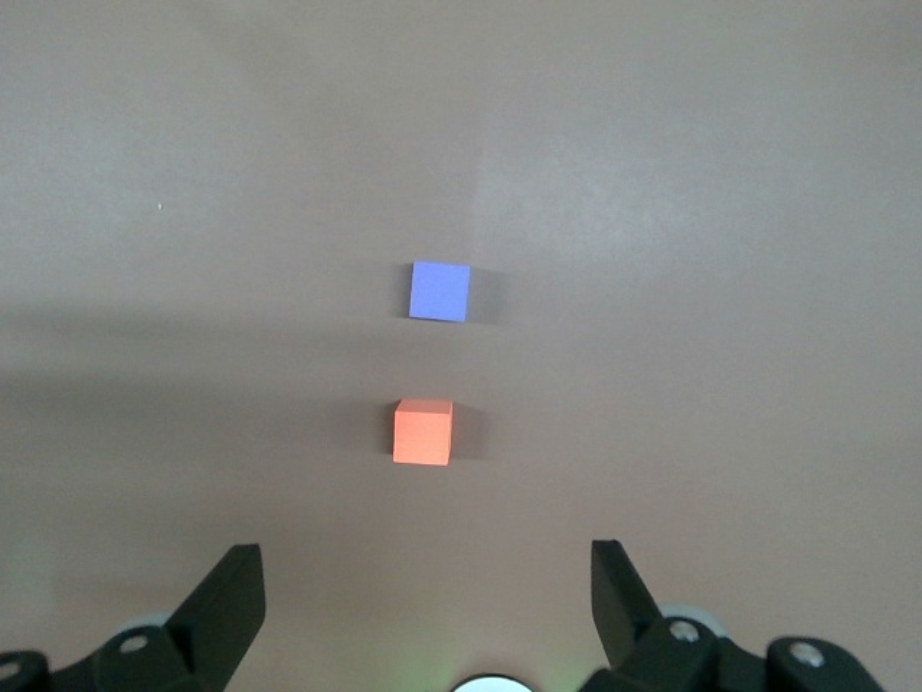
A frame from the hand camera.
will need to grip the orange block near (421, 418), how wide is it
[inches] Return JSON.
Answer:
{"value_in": 2.4}
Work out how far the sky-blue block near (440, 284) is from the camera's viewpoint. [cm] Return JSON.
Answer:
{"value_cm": 59.6}
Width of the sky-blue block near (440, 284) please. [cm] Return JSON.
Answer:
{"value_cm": 6.0}
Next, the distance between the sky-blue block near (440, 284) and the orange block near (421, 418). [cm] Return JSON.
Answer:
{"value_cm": 15.1}
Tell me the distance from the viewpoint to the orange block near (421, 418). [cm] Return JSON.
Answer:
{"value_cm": 62.5}
